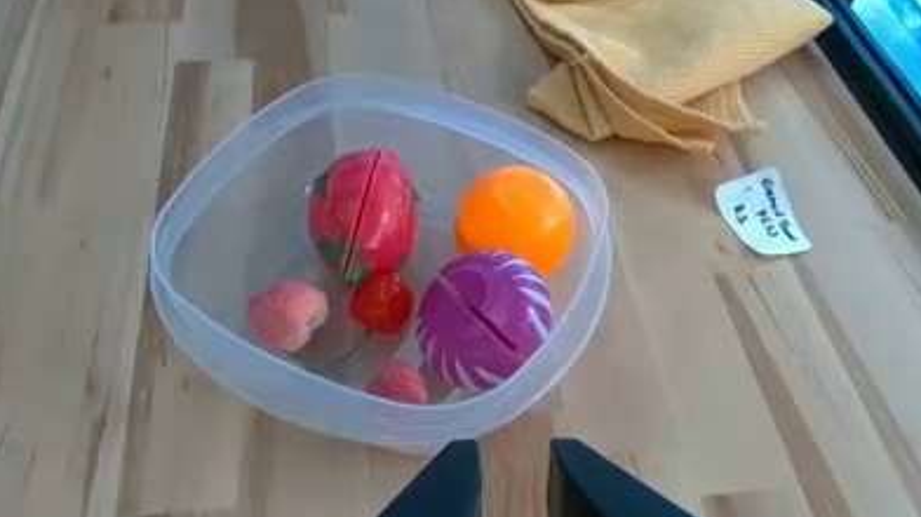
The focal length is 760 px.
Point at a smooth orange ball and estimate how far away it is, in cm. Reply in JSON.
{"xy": [518, 215], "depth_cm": 32.9}
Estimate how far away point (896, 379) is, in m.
0.348
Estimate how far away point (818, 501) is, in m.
0.307
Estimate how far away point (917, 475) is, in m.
0.318
